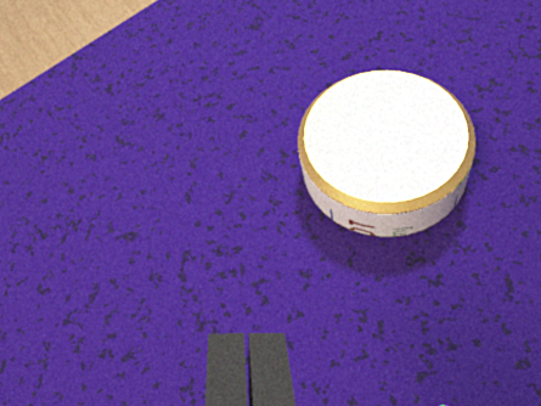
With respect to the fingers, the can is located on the right.
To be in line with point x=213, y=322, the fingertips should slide 1.0 cm to the left.
